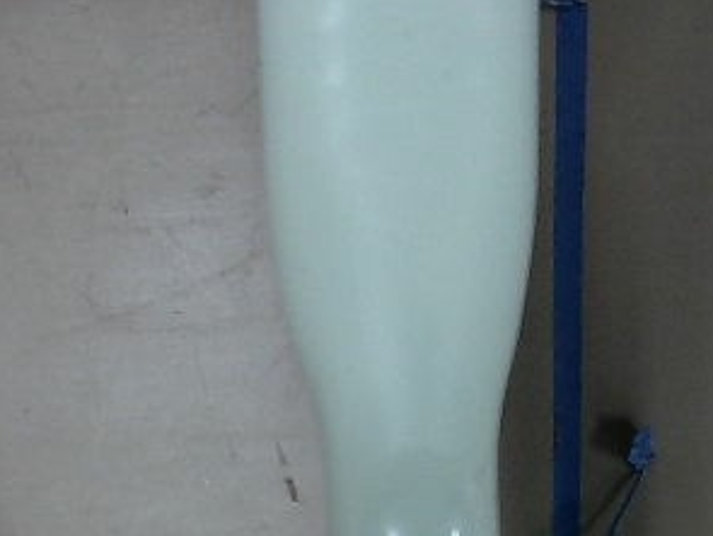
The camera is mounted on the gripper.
I'd like to know how much farther point (706, 92) is than point (298, 247) from where the camera is.
A. 103mm B. 220mm C. 321mm D. 150mm

B. 220mm

I'd like to know how much farther point (627, 356) is than point (385, 83) from where the camera is.
A. 496mm B. 248mm C. 124mm

B. 248mm

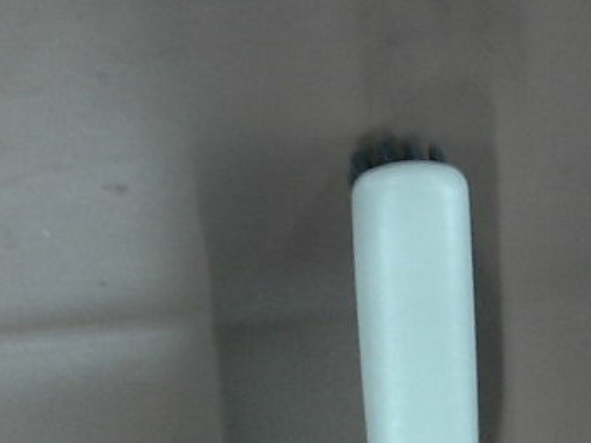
I'd like to know how much farther point (151, 205) is than point (446, 177) from where the camera is.
A. 125mm B. 34mm C. 65mm

C. 65mm

